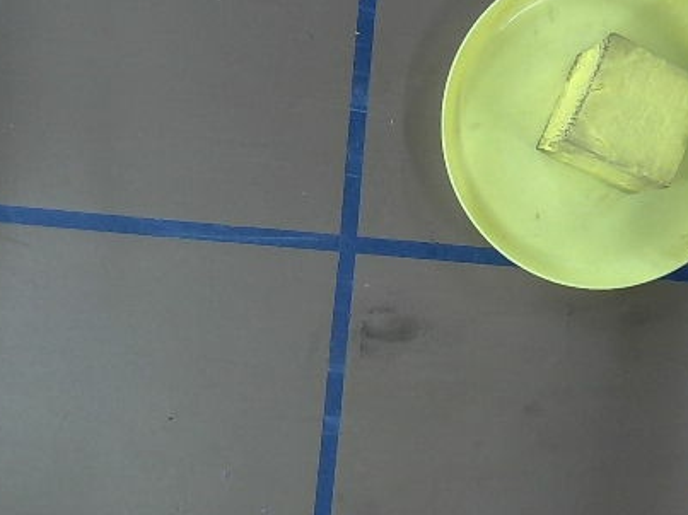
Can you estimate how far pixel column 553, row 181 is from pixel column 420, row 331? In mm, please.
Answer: 117 mm
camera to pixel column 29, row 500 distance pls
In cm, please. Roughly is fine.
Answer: 46 cm
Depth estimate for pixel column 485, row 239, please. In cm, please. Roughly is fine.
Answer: 46 cm
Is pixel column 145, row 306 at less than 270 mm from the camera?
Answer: no
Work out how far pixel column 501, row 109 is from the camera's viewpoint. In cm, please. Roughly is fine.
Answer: 45 cm
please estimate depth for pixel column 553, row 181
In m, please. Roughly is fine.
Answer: 0.45 m
